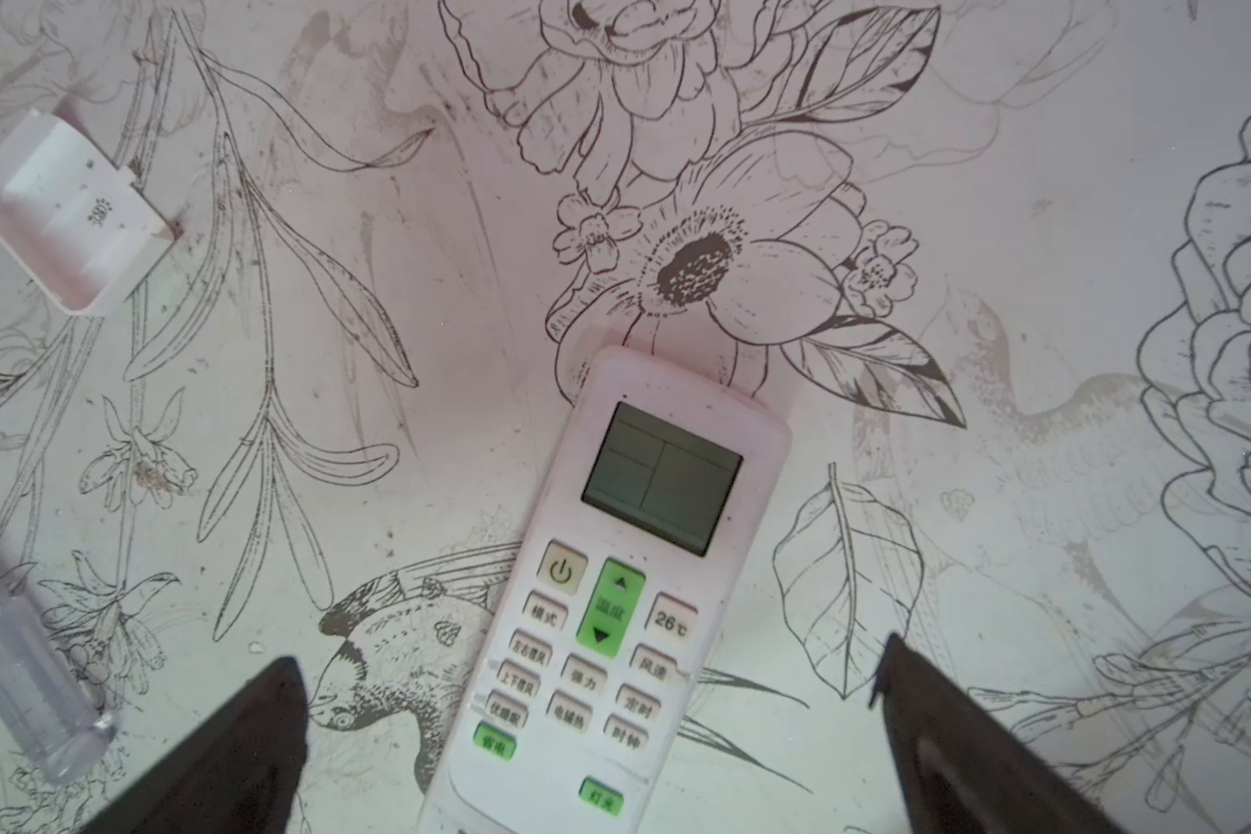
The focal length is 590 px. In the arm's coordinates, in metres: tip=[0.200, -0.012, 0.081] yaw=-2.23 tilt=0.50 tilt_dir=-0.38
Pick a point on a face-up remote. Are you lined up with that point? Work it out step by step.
Face-up remote: at (612, 588)
Going straight down, the gripper lands at: (619, 567)
Error right in the picture ≈ -0.002 m
Error up in the picture ≈ -0.005 m
Picture right, in the arm's axes = (cos(yaw), sin(yaw)) = (cos(-2.23), sin(-2.23)) = (-0.612, -0.790)
Picture up, in the arm's axes = (-sin(yaw), cos(yaw)) = (0.790, -0.612)
Move = error right * picture right + error up * picture up = -0.002 * (-0.612, -0.790) + (-0.005) * (0.790, -0.612) = (-0.003, 0.005) m
New position = tip + move = (0.200, -0.012) + (-0.003, 0.005) = (0.197, -0.007) m
Length of the move = sqrt((-0.003)^2 + 0.005^2) = 0.006 m
Lined up (within 0.02 m)? 0.006 < 0.02, so yes
